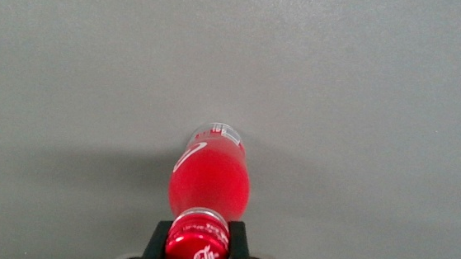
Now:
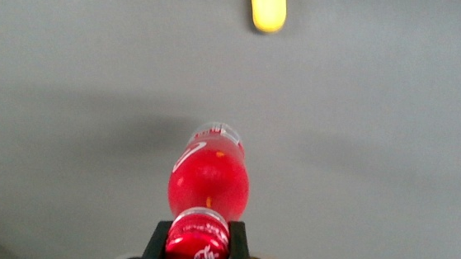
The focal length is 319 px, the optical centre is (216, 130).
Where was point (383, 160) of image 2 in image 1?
out of view
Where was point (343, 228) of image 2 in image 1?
[395, 206]
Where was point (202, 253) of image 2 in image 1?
moved
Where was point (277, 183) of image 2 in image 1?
[274, 126]
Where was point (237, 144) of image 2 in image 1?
moved
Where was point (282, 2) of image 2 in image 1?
out of view
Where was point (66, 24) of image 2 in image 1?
out of view
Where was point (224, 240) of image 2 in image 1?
moved
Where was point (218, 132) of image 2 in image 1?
moved
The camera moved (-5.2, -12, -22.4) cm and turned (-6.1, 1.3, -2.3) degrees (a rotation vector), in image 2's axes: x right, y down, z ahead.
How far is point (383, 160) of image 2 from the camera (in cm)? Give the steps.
Same point in image 1: out of view, so can't triangulate
Depth by eye ≈ 50.4 cm
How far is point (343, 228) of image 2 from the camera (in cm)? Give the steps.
Same point in image 1: (395, 206)
Lens distortion: small
Without the rotation = (395, 206) rotated by (6.1, -1.3, 2.3) degrees = (380, 177)
Disparity in y = 177 - 228 = -51 px
Pixels from centre = 177 - 130 = 47 px
Depth = (focal length × move down - pixels from centre × move ahead) / disparity = (319 × (-12) - 47 × (-22.4)) / (-51) = (-3828 - (-1052.8)) / (-51) = -2775.2 / (-51) = 54.4 cm
